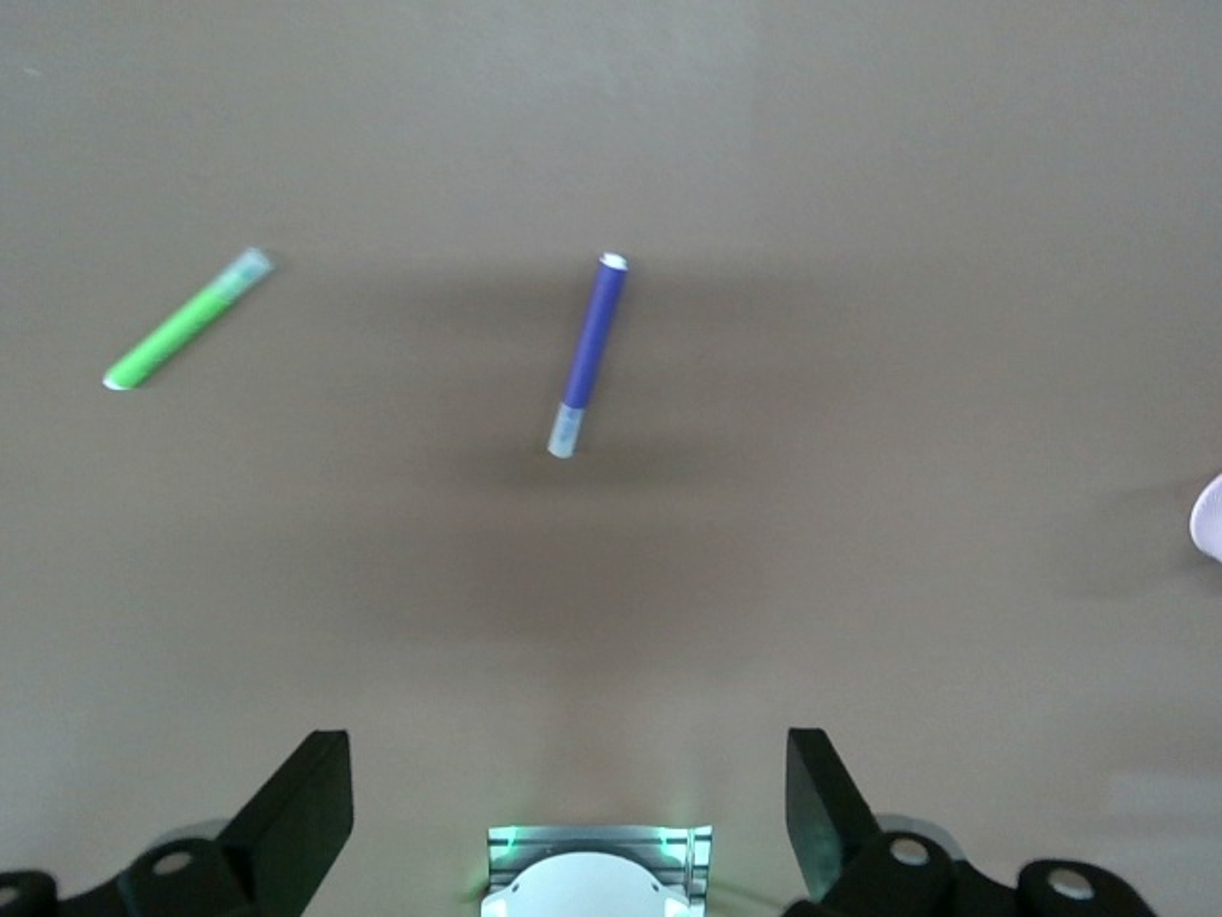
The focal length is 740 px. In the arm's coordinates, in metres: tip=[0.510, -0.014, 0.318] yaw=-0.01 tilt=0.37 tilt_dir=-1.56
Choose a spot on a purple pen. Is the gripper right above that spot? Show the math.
Purple pen: pixel (613, 266)
Spot straight below the gripper: (594, 339)
Gap right in the picture: about 0.013 m
Gap up in the picture: about 0.043 m
Picture right, in the arm's axes = (cos(yaw), sin(yaw)) = (cos(-0.01), sin(-0.01)) = (1.000, -0.010)
Picture up, in the arm's axes = (-sin(yaw), cos(yaw)) = (0.010, 1.000)
Move = gap right * picture right + gap up * picture up = 0.013 * (1.000, -0.010) + 0.043 * (0.010, 1.000) = (0.013, 0.043) m
New position = tip + move = (0.510, -0.014) + (0.013, 0.043) = (0.523, 0.029) m
Length of the move = sqrt(0.013^2 + 0.043^2) = 0.045 m
Lined up (within 0.02 m)? 0.045 >= 0.02, so no
